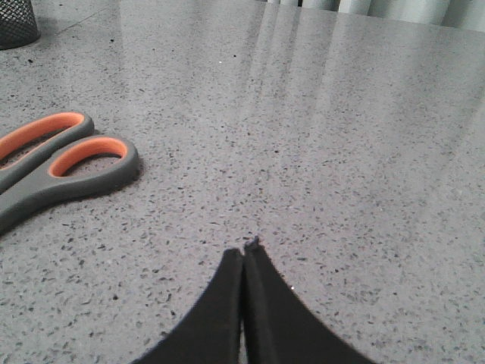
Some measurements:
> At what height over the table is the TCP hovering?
Roughly 0.038m.
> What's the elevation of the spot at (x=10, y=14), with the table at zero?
Roughly 0.023m.
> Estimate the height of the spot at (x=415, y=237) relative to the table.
Roughly 0.000m.
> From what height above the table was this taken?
Roughly 0.133m.
